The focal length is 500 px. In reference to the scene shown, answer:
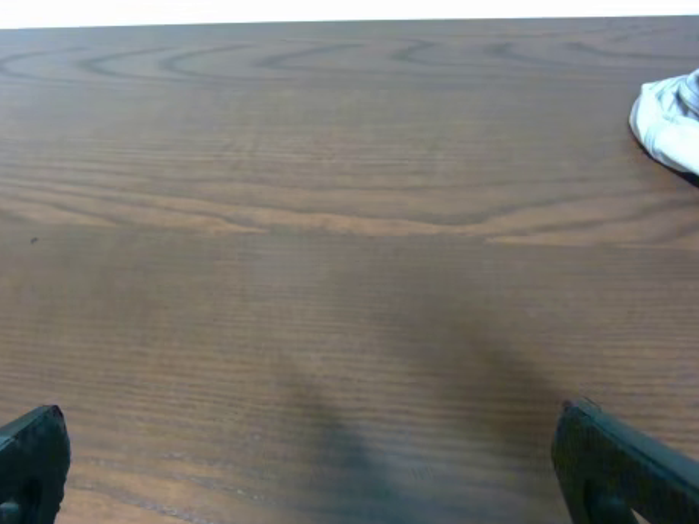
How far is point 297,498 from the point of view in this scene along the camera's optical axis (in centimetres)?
20.8

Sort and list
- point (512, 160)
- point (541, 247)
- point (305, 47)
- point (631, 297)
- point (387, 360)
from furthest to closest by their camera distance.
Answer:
1. point (305, 47)
2. point (512, 160)
3. point (541, 247)
4. point (631, 297)
5. point (387, 360)

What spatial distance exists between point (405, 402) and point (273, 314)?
87 millimetres

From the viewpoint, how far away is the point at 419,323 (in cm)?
27.1

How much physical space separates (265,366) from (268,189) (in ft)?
0.477

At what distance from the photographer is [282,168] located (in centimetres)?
36.8

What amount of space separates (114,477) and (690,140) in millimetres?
399

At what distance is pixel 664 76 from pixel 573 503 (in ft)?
1.552

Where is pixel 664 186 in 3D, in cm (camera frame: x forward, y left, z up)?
(34.9, -21.1, 5.1)

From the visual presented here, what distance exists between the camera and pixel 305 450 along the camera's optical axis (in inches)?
8.76

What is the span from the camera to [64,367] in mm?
250

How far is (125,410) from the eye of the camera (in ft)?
0.767

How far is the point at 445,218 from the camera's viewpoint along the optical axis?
1.077ft

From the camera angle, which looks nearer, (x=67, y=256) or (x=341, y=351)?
(x=341, y=351)

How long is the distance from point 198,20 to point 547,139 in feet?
1.369

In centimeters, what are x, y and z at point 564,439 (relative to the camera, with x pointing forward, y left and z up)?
(9.6, -4.0, -3.3)

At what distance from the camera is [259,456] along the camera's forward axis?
22.0cm

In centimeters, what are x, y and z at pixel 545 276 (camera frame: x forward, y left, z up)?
(29.4, -11.2, -0.8)

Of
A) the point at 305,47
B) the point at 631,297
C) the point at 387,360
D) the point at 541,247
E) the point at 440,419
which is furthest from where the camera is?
the point at 305,47

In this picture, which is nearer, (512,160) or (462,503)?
(462,503)

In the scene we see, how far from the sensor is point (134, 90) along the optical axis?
17.92 inches

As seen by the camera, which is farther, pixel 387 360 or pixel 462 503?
pixel 387 360

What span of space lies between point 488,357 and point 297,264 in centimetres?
12.0
